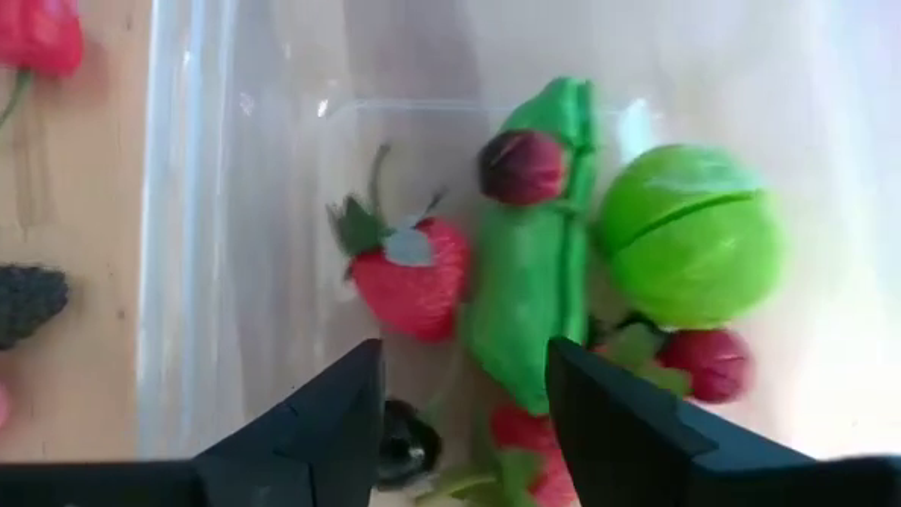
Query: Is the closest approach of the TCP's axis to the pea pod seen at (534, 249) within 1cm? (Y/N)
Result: N
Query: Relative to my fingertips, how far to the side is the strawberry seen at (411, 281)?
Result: Left 1.4cm
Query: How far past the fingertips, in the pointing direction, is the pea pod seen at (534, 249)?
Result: 2.4cm
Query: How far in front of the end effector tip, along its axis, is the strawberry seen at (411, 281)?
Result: 2.0cm
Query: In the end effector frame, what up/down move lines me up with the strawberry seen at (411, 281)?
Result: Up 1.1cm
